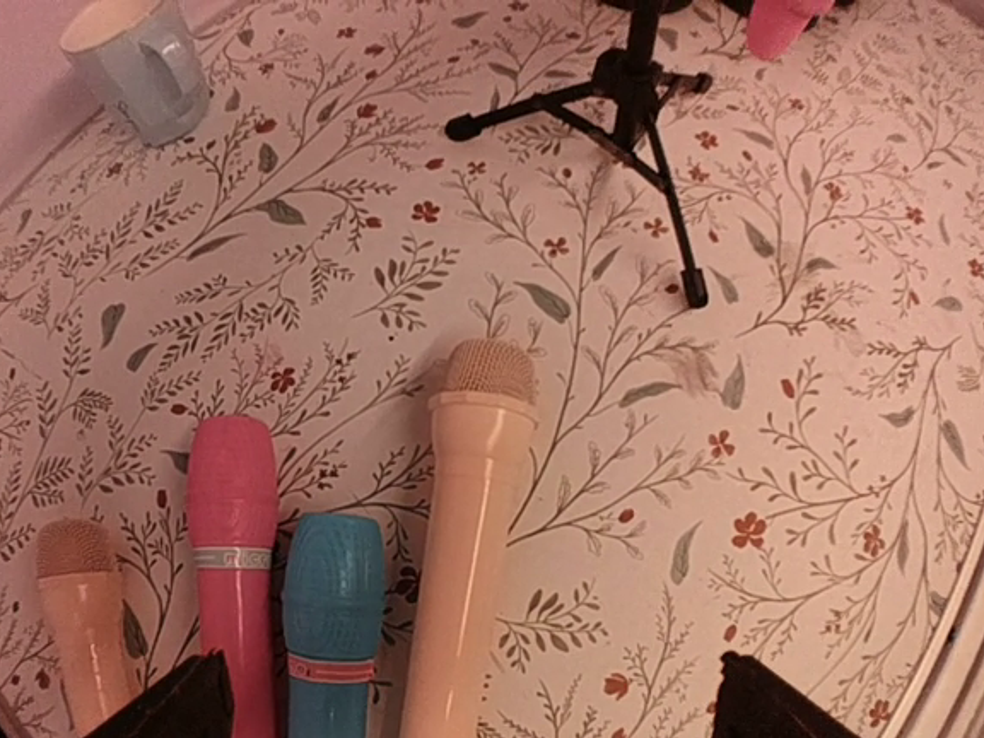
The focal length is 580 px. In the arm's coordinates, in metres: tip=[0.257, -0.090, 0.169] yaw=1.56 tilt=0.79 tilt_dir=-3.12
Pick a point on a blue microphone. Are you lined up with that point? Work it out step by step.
Blue microphone: at (333, 588)
Where the gripper would land if it went straight down: (482, 643)
Error right in the image ~ -0.059 m
Error up in the image ~ 0.021 m
Image right, in the arm's axes = (cos(yaw), sin(yaw)) = (cos(1.56), sin(1.56)) = (0.011, 1.000)
Image up, in the arm's axes = (-sin(yaw), cos(yaw)) = (-1.000, 0.011)
Move = error right * image right + error up * image up = -0.059 * (0.011, 1.000) + 0.021 * (-1.000, 0.011) = (-0.022, -0.059) m
Target = tip + move = (0.257, -0.090) + (-0.022, -0.059) = (0.235, -0.149) m
Length of the move = sqrt((-0.022)**2 + (-0.059)**2) = 0.063 m
Lined up (within 0.02 m)? 0.063 >= 0.02, so no
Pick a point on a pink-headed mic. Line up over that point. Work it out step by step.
Pink-headed mic: at (231, 462)
Where the gripper would land if it went straight down: (482, 643)
Error right in the image ~ -0.110 m
Error up in the image ~ 0.073 m
Image right, in the arm's axes = (cos(yaw), sin(yaw)) = (cos(1.56), sin(1.56)) = (0.011, 1.000)
Image up, in the arm's axes = (-sin(yaw), cos(yaw)) = (-1.000, 0.011)
Move = error right * image right + error up * image up = -0.110 * (0.011, 1.000) + 0.073 * (-1.000, 0.011) = (-0.074, -0.109) m
Target = tip + move = (0.257, -0.090) + (-0.074, -0.109) = (0.183, -0.199) m
Length of the move = sqrt((-0.074)**2 + (-0.109)**2) = 0.132 m
Lined up before the move (within 0.02 m)? 0.132 >= 0.02, so no
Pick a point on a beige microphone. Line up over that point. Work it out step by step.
Beige microphone: at (81, 581)
Where the gripper would land if it went straight down: (482, 643)
Error right in the image ~ -0.187 m
Error up in the image ~ 0.013 m
Image right, in the arm's axes = (cos(yaw), sin(yaw)) = (cos(1.56), sin(1.56)) = (0.011, 1.000)
Image up, in the arm's axes = (-sin(yaw), cos(yaw)) = (-1.000, 0.011)
Move = error right * image right + error up * image up = -0.187 * (0.011, 1.000) + 0.013 * (-1.000, 0.011) = (-0.015, -0.187) m
Target = tip + move = (0.257, -0.090) + (-0.015, -0.187) = (0.242, -0.277) m
Length of the move = sqrt((-0.015)**2 + (-0.187)**2) = 0.188 m
Lined up before the move (within 0.02 m)? 0.188 >= 0.02, so no
